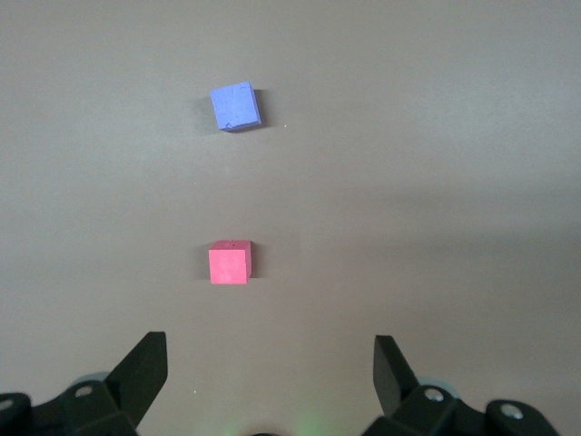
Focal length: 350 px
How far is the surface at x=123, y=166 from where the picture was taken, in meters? 0.603 meters
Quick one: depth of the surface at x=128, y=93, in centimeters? 58.0 centimeters
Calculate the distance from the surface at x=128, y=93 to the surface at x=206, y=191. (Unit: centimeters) 20.5 centimeters
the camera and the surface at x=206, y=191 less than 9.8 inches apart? no
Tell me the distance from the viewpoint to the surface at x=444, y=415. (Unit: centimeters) 9.5 centimeters
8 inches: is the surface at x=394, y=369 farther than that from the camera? no
